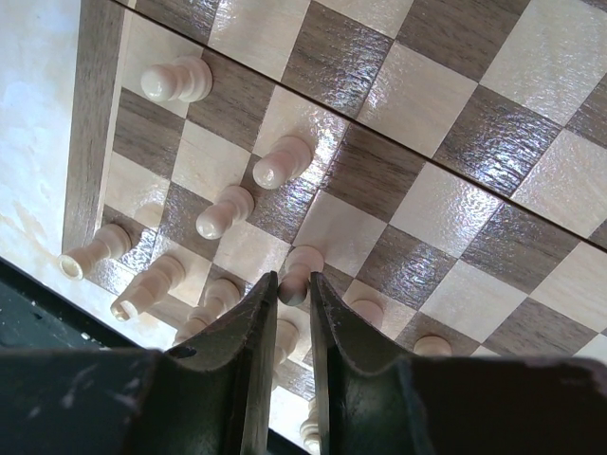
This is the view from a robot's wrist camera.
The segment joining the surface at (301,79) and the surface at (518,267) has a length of 4.2 inches.
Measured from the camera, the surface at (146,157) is 6.4 inches away.
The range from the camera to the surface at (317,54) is 5.0 inches.
